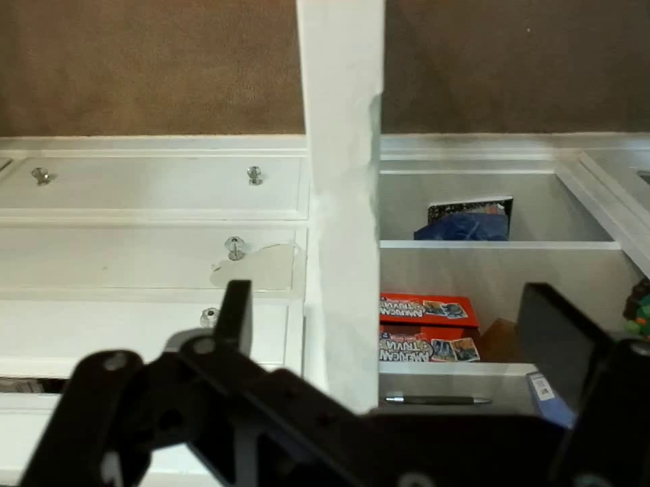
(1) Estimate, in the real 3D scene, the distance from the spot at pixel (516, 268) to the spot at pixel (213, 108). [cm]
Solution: 72.4
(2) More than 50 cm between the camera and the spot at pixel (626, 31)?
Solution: Yep
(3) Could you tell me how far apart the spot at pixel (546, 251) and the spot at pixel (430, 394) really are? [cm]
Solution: 37.5
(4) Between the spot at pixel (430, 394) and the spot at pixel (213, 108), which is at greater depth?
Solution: spot at pixel (213, 108)
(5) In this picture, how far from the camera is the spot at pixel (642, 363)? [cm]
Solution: 11.5
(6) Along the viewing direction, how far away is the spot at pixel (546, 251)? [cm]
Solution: 88.2
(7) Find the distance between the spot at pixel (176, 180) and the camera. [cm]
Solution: 98.1
